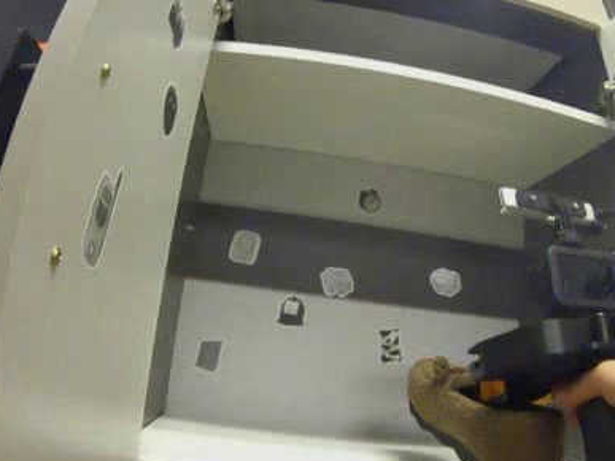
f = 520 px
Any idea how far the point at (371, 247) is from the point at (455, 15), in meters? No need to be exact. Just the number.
0.40
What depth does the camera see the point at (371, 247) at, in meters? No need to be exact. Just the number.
0.74
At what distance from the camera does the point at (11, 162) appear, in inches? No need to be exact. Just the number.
7
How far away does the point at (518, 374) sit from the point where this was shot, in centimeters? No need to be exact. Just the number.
35
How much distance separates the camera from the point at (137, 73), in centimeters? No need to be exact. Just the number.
28
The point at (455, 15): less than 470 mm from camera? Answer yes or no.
No
